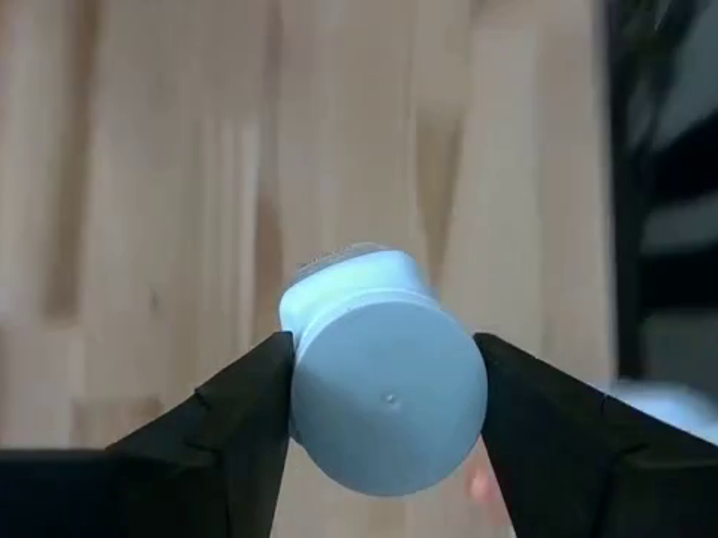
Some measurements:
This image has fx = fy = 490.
Please report the distance between the lens and the small white bottle seen at [386, 392]. [centimetres] Roughly is fine. Answer: ~9 cm.
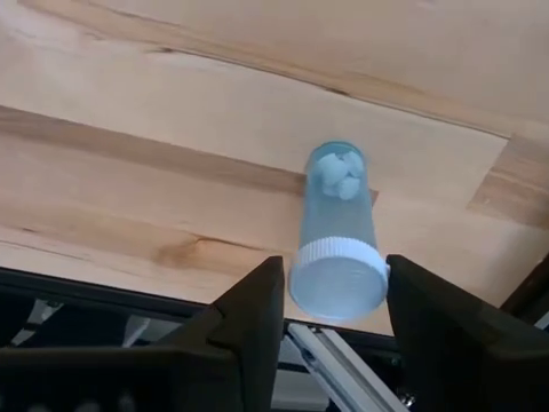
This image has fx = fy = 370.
Please report the distance between the lens and the white cap seen at [339, 280]. [centimetres] Roughly is fine. Answer: ~9 cm.
